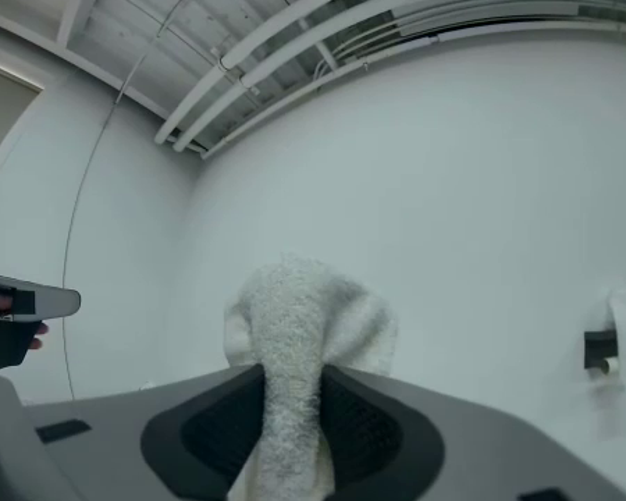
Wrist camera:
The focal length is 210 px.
Question: Does the white cloth at <310, 312> lie beyond 6 cm of the camera?
Answer: yes

Question: camera to the spot at pixel <443, 202> distance pls
(in centimetres)
Answer: 63.0

Question: Which of the two, the spot at pixel <166, 228> or the spot at pixel <473, 290>, is further from the camera?
Answer: spot at pixel <166, 228>

Question: In this image, which is closer: the spot at pixel <191, 265> or the spot at pixel <278, 311>?
Answer: spot at pixel <278, 311>

